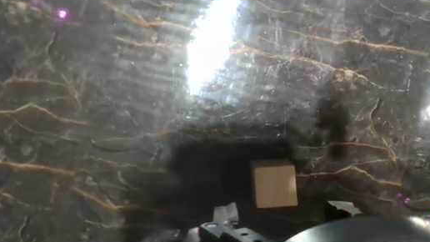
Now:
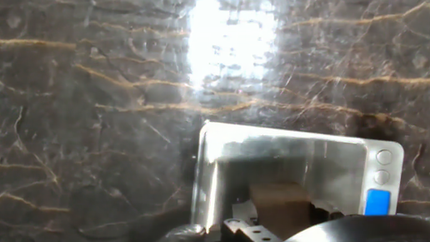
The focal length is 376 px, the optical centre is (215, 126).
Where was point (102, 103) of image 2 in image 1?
[90, 219]
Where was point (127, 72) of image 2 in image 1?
[113, 197]
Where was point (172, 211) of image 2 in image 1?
out of view
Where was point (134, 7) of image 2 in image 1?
[124, 148]
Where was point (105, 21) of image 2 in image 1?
[100, 156]
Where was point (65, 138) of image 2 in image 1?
out of view
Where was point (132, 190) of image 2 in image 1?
out of view
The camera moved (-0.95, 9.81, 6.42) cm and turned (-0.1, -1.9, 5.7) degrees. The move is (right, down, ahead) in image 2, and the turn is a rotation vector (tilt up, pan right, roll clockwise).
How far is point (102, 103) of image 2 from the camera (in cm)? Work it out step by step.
Match in image 1: (90, 219)
Lens distortion: small
Without the rotation = (90, 219) rotated by (0.1, 1.9, -5.7) degrees = (113, 229)
Shift in y = 229 - 103 = 126 px
Pixels from centre = 229 - 126 = 103 px
Depth = (focal length · move down - pixels from centre · move ahead) / shift = (376 · 9.81 - 103 · 6.42) / 126 = (3688.56 - 661.26) / 126 = 3027.3 / 126 = 24.0 cm
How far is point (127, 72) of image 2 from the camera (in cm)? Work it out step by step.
Match in image 1: (113, 197)
Lens distortion: small
Without the rotation = (113, 197) rotated by (0.1, 1.9, -5.7) degrees = (134, 205)
Shift in y = 205 - 72 = 133 px
Pixels from centre = 205 - 126 = 79 px
Depth = (focal length · move down - pixels from centre · move ahead) / shift = (376 · 9.81 - 79 · 6.42) / 133 = (3688.56 - 507.18) / 133 = 3181.38 / 133 = 23.9 cm
